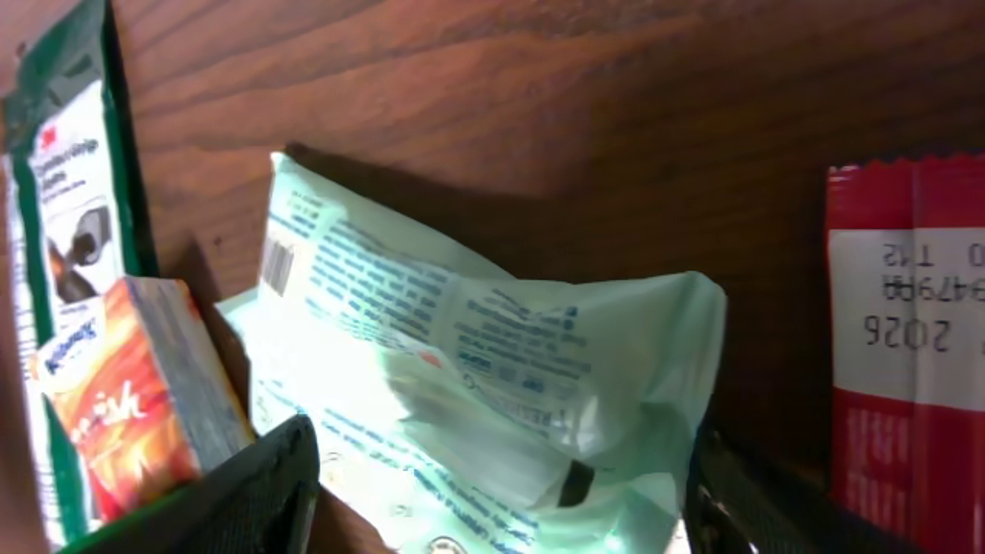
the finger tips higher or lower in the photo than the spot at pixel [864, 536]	higher
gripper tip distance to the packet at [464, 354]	2 centimetres
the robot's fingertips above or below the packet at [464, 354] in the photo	below
